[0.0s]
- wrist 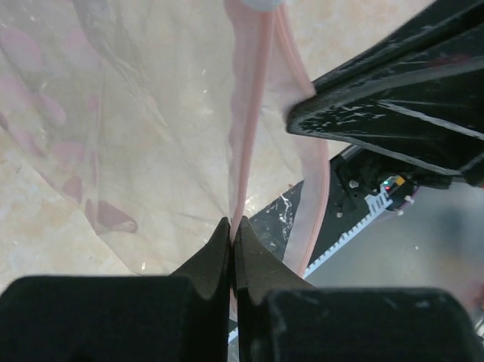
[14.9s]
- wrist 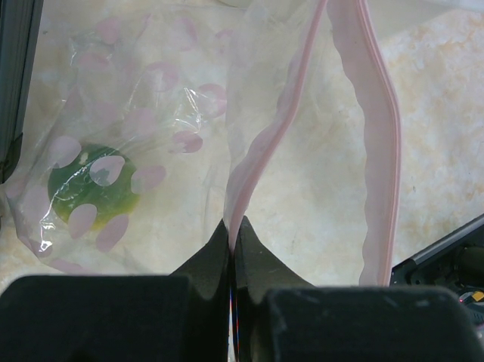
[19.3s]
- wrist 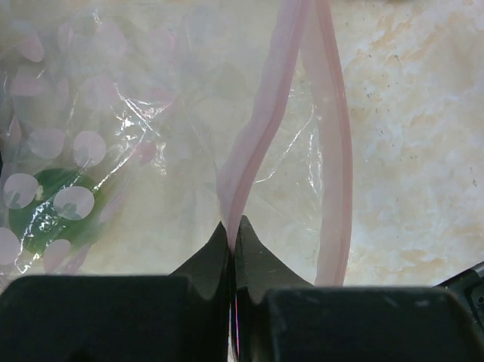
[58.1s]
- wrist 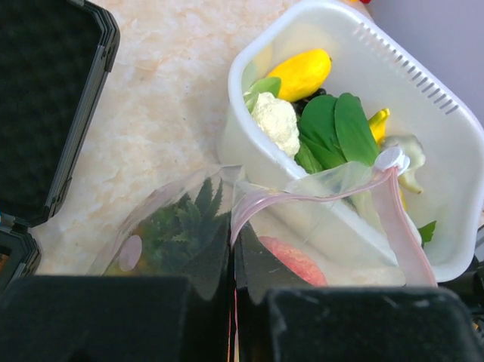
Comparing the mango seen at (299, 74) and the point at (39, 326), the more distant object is the mango seen at (299, 74).
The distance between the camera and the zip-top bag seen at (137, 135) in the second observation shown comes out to 338 mm.
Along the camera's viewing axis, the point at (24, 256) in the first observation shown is 343 mm out.
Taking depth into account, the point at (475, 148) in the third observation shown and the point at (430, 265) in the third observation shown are 138 mm apart.
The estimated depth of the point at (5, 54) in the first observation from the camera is 317 mm.
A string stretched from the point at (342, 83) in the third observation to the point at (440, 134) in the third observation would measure 123 mm.
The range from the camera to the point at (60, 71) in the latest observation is 287 mm.
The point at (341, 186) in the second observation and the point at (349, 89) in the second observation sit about 125 mm from each other.
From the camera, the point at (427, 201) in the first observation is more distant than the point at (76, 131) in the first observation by 247 mm.
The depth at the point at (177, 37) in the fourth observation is 516 mm.
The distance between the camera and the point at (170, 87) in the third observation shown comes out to 319 mm.
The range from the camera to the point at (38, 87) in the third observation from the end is 309 mm.
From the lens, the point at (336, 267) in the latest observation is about 467 mm away.
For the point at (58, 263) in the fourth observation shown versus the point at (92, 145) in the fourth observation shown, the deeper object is the point at (92, 145) in the fourth observation shown.
